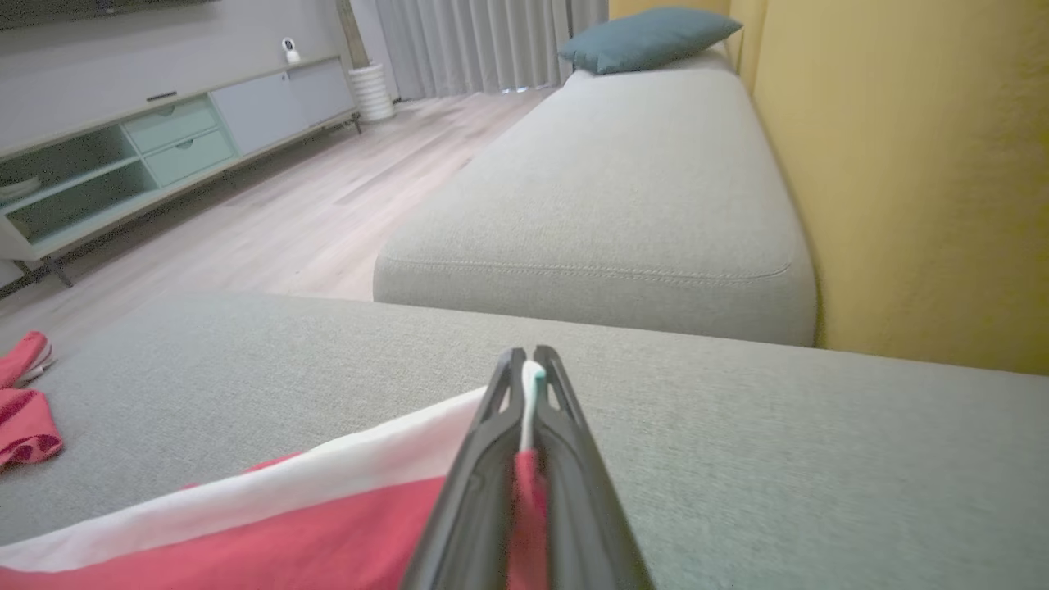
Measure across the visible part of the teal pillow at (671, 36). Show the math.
True size ~ 60.5 cm
Edges: (561, 48), (739, 30)
Size in pixels = sqrt((739 - 561)**2 + (48 - 30)**2) = 179 px
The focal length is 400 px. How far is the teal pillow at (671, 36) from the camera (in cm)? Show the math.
Depth = focal length * true size / size in pixels = 400 * 60.5 / 179 = 135.2 cm
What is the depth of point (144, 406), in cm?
30.5
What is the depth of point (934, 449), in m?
0.196
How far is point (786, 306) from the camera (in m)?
0.412
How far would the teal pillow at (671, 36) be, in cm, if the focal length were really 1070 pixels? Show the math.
Depth = focal length * true size / size in pixels = 1070 * 60.5 / 179 = 361.6 cm
